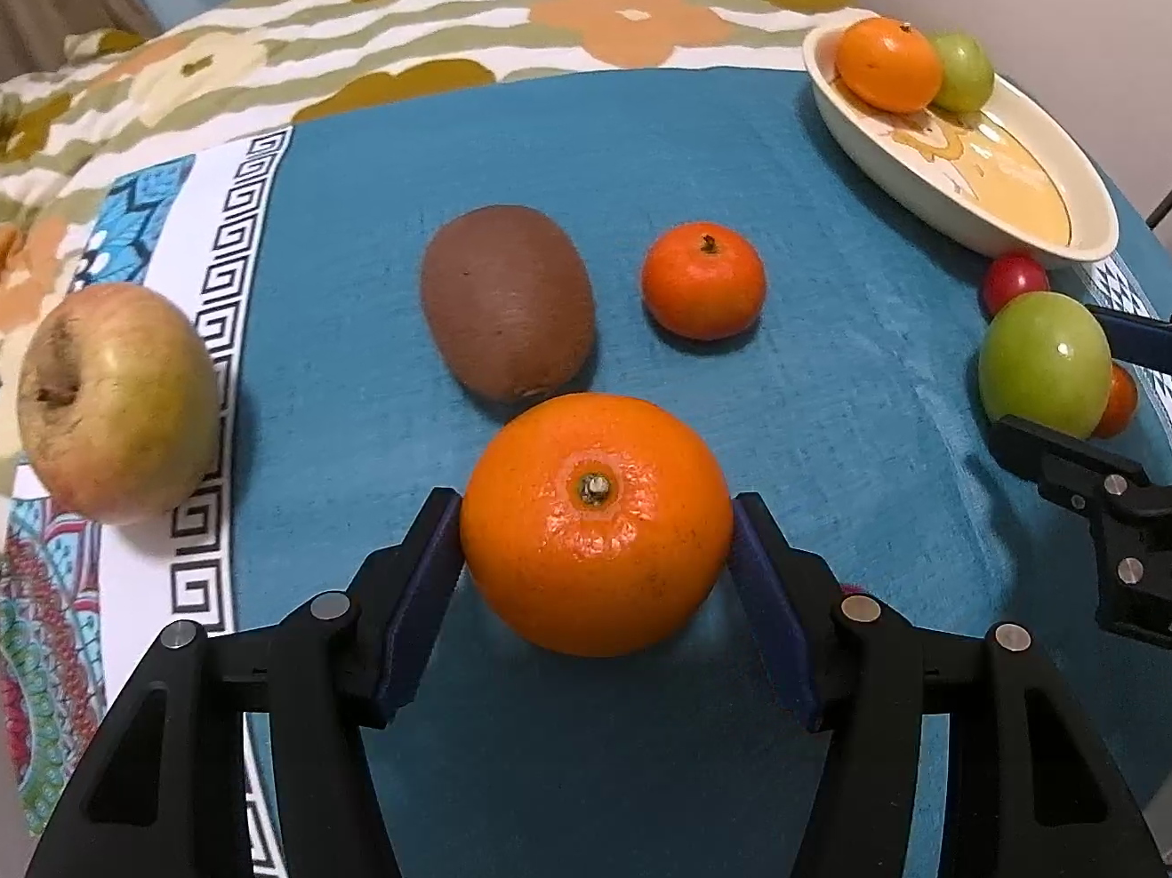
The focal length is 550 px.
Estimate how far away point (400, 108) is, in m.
0.25
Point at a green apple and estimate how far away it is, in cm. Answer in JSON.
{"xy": [968, 75], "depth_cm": 23.1}
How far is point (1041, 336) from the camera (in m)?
0.13
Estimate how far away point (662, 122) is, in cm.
24.1
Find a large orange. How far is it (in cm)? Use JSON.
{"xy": [598, 516], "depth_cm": 9.4}
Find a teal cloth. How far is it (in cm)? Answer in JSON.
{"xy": [579, 813], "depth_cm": 10.0}
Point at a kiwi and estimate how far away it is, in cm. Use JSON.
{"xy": [509, 307], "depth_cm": 13.9}
